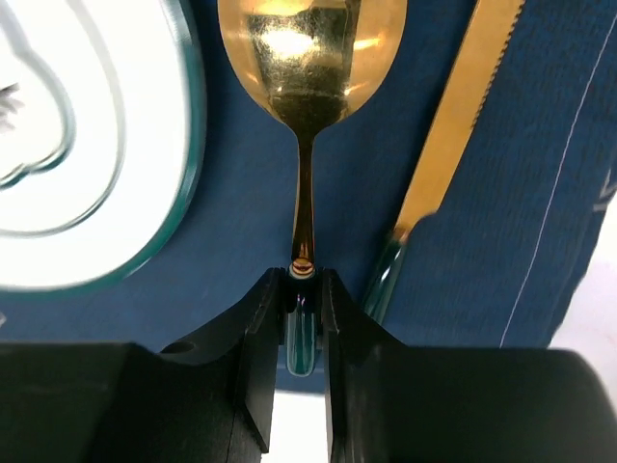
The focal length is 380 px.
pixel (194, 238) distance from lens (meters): 0.157
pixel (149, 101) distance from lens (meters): 0.123
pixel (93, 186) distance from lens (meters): 0.143
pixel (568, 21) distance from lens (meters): 0.110
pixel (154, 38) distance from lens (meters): 0.112
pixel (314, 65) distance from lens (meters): 0.094
